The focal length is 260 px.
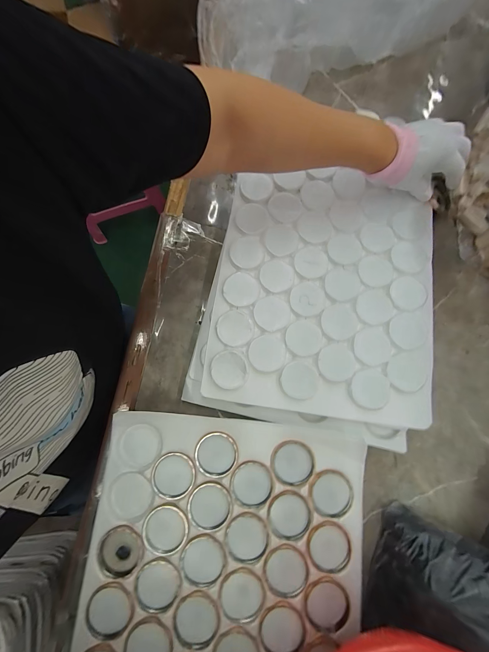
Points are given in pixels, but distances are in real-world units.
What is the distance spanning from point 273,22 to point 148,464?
0.622 metres

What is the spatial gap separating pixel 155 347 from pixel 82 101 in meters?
0.278

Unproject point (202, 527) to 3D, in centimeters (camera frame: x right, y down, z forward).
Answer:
(-4.8, 23.2, 30.0)

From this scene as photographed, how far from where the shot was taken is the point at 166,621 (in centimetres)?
28.3

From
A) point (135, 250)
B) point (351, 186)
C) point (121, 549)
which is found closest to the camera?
point (121, 549)

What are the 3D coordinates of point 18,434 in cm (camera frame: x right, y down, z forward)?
(-17.4, 8.3, 20.1)

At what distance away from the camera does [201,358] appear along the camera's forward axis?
0.358 metres

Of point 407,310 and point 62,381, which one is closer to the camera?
point 62,381

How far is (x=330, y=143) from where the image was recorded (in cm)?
29.5

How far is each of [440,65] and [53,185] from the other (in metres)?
0.738

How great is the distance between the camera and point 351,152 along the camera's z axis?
30.5cm

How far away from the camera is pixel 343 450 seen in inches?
12.19

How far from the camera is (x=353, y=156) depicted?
31.3 cm

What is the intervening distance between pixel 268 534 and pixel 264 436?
0.350ft

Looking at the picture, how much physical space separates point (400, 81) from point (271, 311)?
1.775 ft

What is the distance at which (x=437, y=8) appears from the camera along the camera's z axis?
0.404 metres

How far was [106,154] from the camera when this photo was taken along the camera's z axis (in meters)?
0.178

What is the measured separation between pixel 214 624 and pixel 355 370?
12.86 inches

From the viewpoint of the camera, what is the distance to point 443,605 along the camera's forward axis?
26.1 cm

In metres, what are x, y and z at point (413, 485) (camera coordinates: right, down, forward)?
(0.224, 0.211, 0.343)

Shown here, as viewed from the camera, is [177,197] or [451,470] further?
[177,197]

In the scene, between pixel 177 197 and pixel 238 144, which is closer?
pixel 238 144

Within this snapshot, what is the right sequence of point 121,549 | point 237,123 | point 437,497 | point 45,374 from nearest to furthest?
point 45,374 → point 237,123 → point 121,549 → point 437,497
